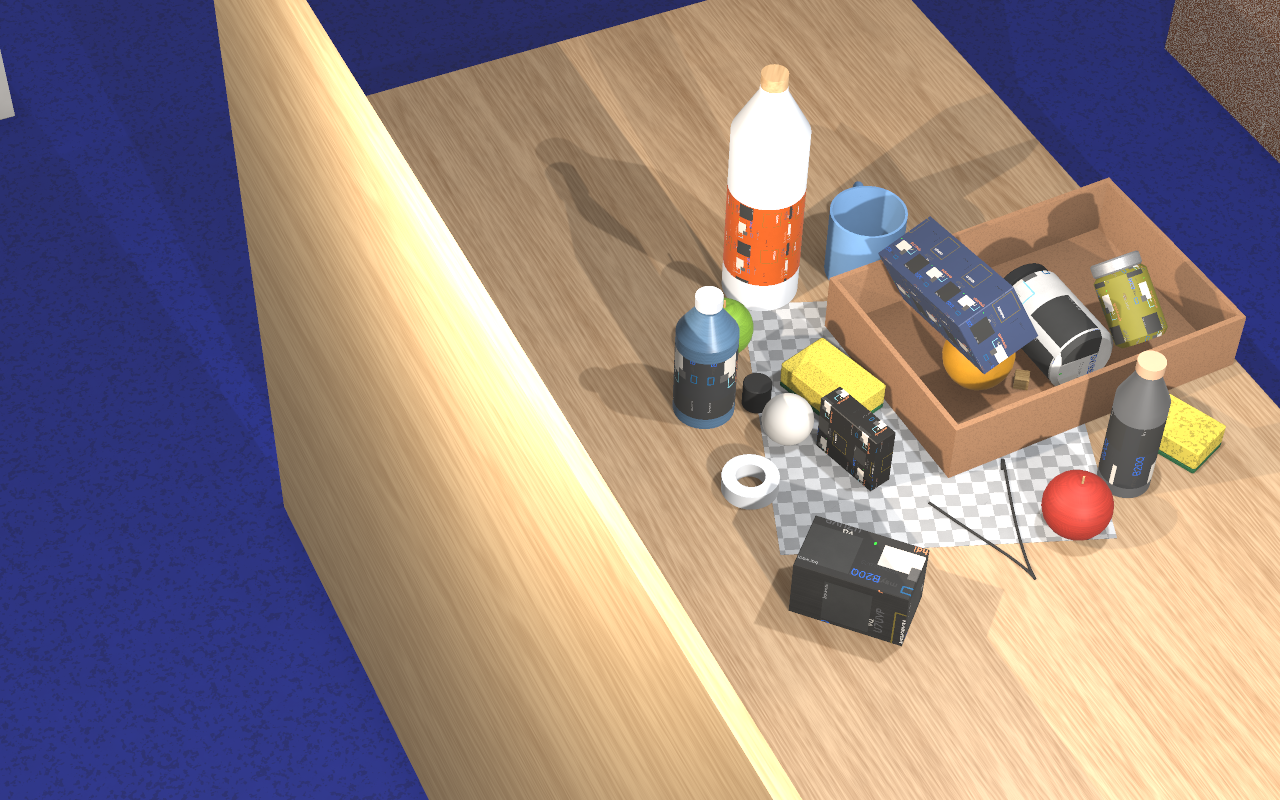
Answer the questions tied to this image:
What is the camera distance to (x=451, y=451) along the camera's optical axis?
7.882ft

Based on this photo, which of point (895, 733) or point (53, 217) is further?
point (53, 217)

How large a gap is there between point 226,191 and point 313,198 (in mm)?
1339

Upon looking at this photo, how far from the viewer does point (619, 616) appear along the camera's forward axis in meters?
2.03

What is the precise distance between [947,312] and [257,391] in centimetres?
142.3

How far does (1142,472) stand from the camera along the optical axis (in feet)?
8.26

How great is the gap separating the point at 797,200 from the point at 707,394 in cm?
24.5

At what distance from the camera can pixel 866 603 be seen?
2.38 meters

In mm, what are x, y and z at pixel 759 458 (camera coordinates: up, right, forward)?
(-63, 128, 2550)

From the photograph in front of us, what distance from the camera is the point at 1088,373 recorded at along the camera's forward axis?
2639mm

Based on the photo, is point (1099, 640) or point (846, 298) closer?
point (1099, 640)

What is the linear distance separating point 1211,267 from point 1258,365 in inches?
8.78

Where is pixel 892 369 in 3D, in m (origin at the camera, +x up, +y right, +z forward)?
(0.033, 0.275, 2.596)

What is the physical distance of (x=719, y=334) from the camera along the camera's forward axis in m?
2.52

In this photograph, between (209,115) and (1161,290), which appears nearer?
(1161,290)

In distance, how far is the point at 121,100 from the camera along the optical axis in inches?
160.71

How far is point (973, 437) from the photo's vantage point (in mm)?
2530
